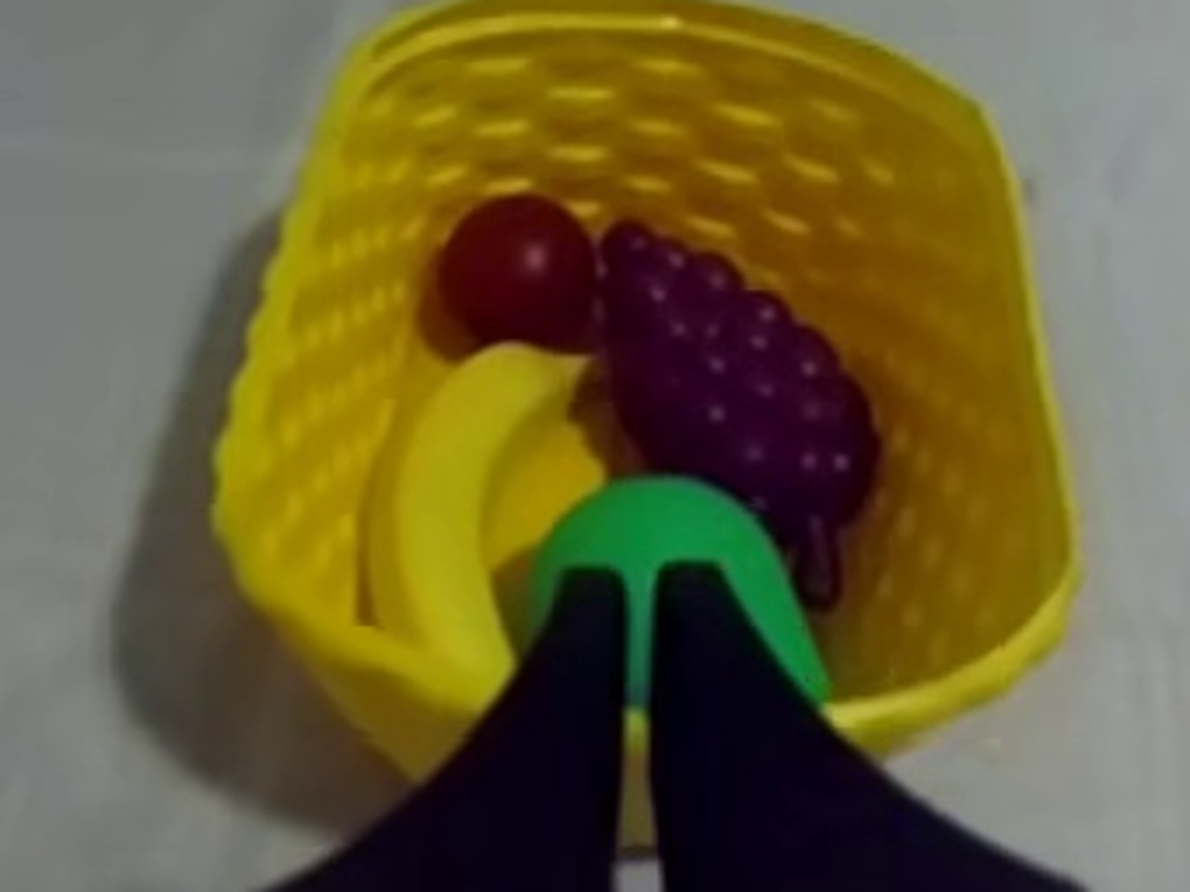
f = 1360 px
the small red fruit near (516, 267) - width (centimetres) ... 5.1
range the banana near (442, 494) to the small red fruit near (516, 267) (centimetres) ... 8.2
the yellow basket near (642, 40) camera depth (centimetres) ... 41.1
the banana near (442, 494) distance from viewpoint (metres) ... 0.368
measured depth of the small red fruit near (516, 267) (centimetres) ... 41.8
